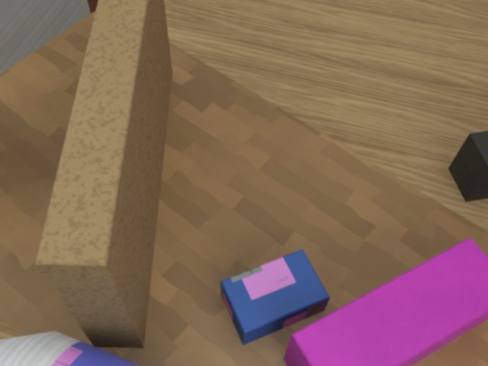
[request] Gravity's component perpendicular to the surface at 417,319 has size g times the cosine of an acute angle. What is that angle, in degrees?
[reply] 0 degrees
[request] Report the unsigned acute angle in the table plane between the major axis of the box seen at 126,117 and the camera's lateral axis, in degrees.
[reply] 90 degrees
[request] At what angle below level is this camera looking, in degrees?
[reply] 55 degrees
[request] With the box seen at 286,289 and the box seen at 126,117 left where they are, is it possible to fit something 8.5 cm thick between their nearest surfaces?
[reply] no
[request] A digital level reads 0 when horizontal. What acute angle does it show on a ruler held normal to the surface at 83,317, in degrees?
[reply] 0 degrees
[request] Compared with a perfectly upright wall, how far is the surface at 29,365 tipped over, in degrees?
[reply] 77 degrees
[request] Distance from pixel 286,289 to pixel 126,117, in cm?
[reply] 12.7 cm
